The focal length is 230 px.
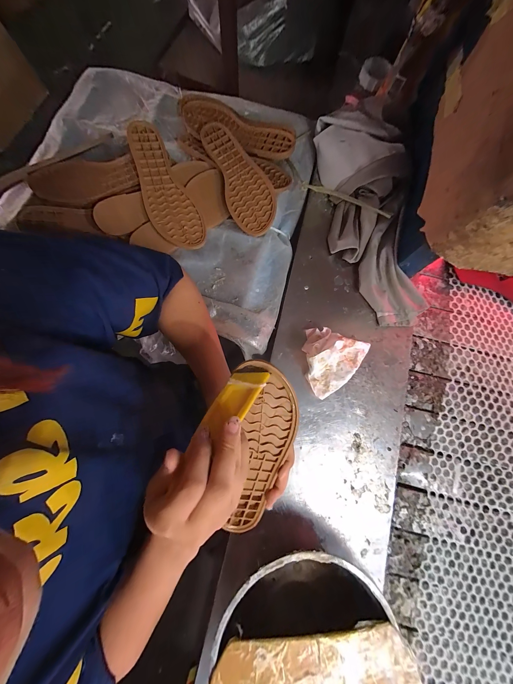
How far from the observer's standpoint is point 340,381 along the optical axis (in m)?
0.37

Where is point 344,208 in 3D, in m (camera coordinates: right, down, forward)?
(0.166, -0.254, 0.432)

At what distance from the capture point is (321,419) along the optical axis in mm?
375

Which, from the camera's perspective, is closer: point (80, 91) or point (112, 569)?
point (112, 569)

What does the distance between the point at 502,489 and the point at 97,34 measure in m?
2.81

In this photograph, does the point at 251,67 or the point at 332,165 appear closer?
the point at 332,165

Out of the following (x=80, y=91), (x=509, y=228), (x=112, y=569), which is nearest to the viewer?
(x=112, y=569)

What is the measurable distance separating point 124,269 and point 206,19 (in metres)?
0.89

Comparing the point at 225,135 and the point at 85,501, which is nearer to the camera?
the point at 85,501

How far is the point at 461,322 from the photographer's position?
42.2 cm

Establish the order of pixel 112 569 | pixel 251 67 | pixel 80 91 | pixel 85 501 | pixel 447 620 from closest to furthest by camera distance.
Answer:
pixel 85 501 → pixel 112 569 → pixel 447 620 → pixel 80 91 → pixel 251 67

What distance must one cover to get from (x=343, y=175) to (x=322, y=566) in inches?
25.19

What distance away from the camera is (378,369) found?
392 millimetres

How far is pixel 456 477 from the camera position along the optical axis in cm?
38.8

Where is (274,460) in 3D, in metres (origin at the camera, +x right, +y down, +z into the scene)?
(0.022, 0.143, 0.275)

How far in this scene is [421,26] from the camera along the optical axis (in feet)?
1.18

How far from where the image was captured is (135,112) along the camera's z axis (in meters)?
0.48

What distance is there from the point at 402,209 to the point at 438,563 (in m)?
0.58

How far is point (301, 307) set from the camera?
0.41 metres

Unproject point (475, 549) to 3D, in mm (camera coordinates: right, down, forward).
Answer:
(351, 333, 365)

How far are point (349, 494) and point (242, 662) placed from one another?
22.5cm

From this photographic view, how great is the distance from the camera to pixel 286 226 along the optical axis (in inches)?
17.52

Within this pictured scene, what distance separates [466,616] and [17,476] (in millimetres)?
612
